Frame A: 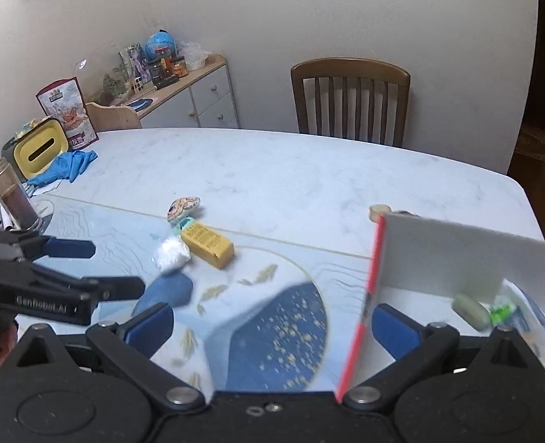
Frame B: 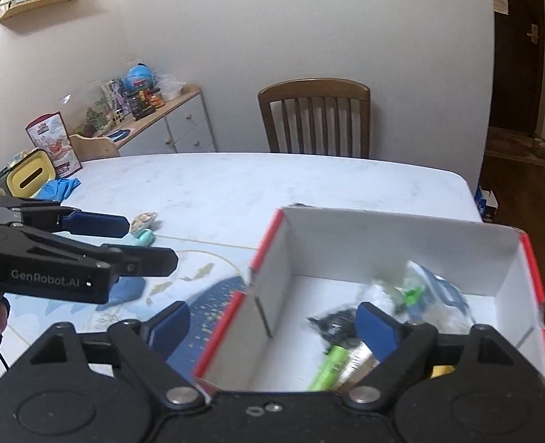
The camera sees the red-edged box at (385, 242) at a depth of 0.324m.
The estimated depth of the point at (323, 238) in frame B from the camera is 0.349m.
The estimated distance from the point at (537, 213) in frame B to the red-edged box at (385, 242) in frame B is 1.891m.
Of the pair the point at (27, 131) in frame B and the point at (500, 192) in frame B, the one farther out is the point at (500, 192) in frame B.
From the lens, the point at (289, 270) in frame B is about 0.386m away.
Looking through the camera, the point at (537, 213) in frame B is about 1.411m away.
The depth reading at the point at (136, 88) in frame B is 1.245m.
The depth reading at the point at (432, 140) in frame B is 1.171m.
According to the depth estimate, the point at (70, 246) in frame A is 0.249m from the camera.
